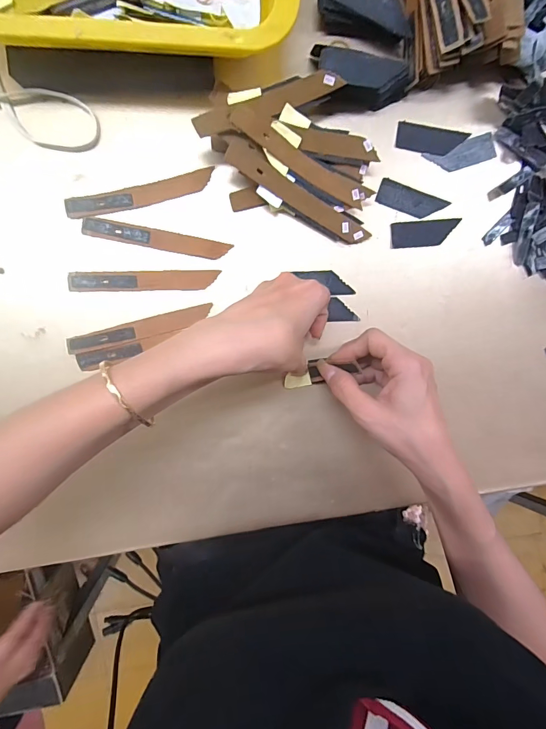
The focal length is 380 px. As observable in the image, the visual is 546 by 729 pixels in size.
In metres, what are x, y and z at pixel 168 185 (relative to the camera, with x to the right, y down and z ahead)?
(-0.089, -0.153, 0.321)

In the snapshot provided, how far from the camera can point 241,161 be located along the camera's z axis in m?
0.300

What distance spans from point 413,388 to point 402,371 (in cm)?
1.4

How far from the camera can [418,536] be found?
1.349 feet

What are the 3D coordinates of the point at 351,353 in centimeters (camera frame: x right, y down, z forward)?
(6.5, -0.9, 30.9)

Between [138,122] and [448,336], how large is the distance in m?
0.335

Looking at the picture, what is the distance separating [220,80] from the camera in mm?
302

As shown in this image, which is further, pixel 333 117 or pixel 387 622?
pixel 333 117

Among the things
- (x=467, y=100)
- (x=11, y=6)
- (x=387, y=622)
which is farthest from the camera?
(x=467, y=100)

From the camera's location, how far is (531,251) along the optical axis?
0.346 meters

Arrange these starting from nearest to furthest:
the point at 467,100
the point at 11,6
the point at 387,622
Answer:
the point at 387,622
the point at 11,6
the point at 467,100

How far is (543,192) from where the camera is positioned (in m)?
0.345

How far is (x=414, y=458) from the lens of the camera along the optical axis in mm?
279

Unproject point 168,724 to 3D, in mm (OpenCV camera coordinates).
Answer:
(-44, 153, 160)

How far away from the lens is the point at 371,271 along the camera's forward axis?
1.128 feet

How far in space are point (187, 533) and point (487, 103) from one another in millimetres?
480

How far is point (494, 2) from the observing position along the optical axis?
283mm

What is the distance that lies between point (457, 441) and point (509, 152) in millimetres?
273

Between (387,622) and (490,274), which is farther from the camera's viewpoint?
(490,274)

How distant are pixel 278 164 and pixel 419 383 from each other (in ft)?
0.680

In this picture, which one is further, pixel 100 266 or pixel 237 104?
pixel 100 266

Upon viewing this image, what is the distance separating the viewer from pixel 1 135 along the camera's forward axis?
11.94 inches

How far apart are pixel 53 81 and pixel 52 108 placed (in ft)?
0.061
